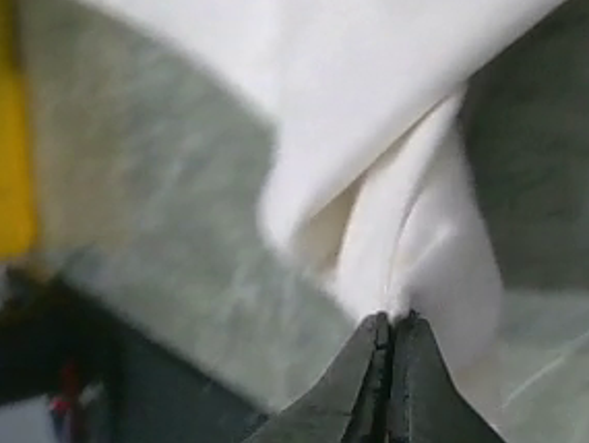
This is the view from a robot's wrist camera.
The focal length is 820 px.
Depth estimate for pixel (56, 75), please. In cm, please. 50.0 centimetres
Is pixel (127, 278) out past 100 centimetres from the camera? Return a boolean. false
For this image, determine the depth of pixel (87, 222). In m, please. 0.502 metres
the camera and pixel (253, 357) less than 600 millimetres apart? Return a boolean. true
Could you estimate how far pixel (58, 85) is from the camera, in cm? 50.1 centimetres
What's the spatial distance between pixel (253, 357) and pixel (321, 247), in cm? 15.5 centimetres
